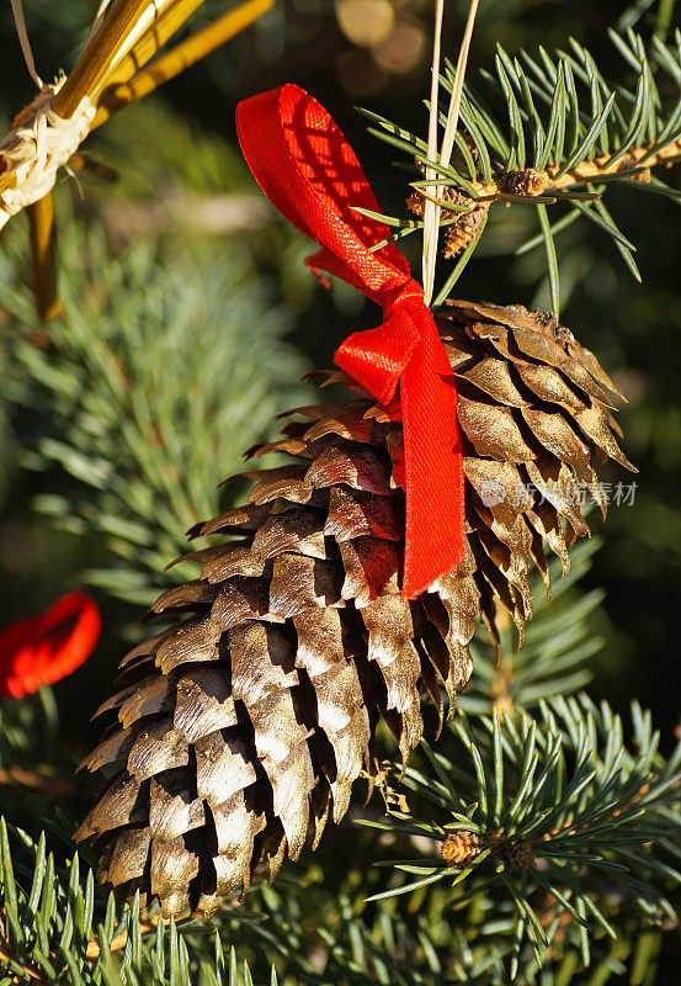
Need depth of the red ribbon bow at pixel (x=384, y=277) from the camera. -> Estimated at 19.4 cm.
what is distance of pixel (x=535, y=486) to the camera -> About 19.0 cm from the camera.
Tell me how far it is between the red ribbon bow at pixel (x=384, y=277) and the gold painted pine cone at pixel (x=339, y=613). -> Roughly 5.3 cm in a straight line.
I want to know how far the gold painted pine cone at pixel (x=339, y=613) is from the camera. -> The gold painted pine cone at pixel (x=339, y=613) sits about 18.7 cm away.
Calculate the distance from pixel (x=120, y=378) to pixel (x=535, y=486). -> I'd say 11.3 cm.
